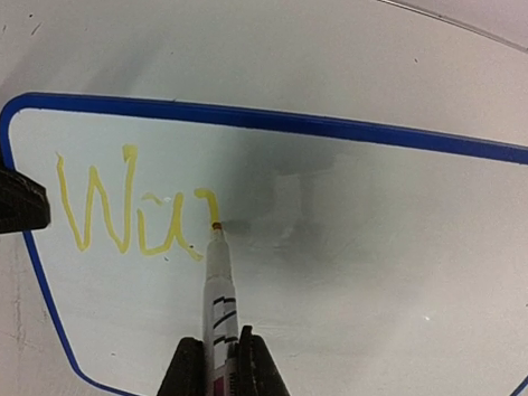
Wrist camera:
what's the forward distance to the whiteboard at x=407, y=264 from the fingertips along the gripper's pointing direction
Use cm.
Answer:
4.5 cm
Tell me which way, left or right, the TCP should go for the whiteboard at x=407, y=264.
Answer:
Right
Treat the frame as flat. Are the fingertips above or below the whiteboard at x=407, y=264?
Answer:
Below
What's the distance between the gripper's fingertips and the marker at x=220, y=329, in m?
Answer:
0.007 m
